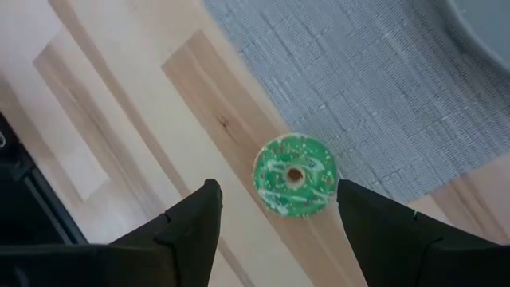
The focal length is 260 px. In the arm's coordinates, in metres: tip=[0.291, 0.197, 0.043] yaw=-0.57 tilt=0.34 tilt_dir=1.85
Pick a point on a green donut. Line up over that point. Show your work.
Green donut: pixel (295, 168)
Spot straight below the gripper: (291, 170)
Gap right in the picture ≈ 0.001 m
Gap up in the picture ≈ 0.001 m
Picture right, in the arm's axes = (cos(yaw), sin(yaw)) = (cos(-0.57), sin(-0.57)) = (0.842, -0.540)
Picture up, in the arm's axes = (-sin(yaw), cos(yaw)) = (0.540, 0.842)
Move = gap right · picture right + gap up · picture up = 0.001 · (0.842, -0.540) + 0.001 · (0.540, 0.842) = (0.001, 0.000) m
Goal = tip + move = (0.291, 0.197) + (0.001, 0.000) = (0.292, 0.197) m
Distance to move = √(0.001² + 0.000²) = 0.001 m
Lined up already (within 0.02 m)? 0.001 < 0.02, so yes
